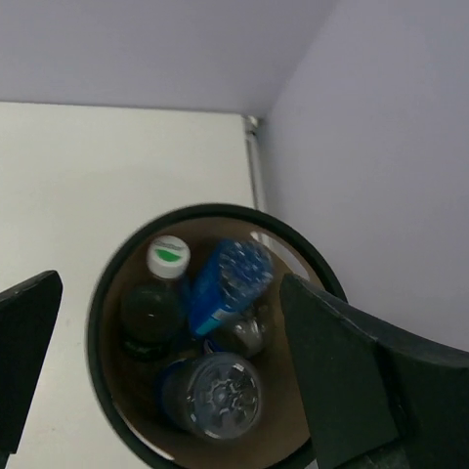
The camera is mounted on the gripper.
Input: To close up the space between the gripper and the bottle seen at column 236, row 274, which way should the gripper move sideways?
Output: Right
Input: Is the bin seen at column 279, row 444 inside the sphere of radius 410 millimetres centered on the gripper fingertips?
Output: Yes
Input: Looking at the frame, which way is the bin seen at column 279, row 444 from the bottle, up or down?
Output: Down
